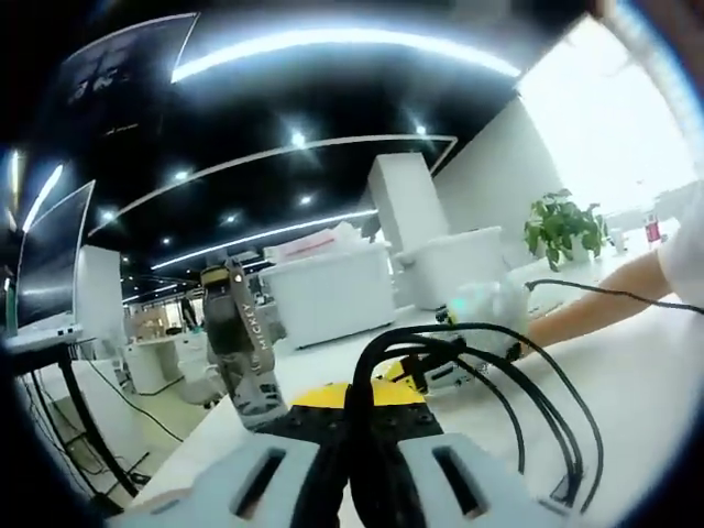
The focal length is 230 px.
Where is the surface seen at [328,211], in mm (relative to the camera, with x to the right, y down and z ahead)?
(-723, -1281, 5102)

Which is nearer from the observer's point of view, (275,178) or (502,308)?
(502,308)

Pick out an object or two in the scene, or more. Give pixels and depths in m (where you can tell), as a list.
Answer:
- data cable (484, 380)
- grey bottle (244, 347): 0.231 m
- potted plant (563, 226)
- white desktop (649, 385)

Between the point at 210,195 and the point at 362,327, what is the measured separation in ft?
12.281

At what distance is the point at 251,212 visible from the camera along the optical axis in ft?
13.635

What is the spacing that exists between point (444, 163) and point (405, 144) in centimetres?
109.3

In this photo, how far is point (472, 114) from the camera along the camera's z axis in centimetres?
252.9

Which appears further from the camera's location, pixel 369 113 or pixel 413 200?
pixel 413 200

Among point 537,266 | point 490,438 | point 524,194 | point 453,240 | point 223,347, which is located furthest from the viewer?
point 524,194

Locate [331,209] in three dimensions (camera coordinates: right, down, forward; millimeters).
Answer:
(-639, -1311, 5026)

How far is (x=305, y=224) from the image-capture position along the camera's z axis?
5.008 metres

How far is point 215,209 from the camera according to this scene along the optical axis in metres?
3.573

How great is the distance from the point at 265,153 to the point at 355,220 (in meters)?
3.098

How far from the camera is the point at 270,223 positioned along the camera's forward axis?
4.833 meters

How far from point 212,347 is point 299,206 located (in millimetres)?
4583

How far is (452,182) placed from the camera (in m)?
3.873

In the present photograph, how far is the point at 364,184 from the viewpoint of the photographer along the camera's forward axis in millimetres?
4288

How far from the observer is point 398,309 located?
3.493 ft
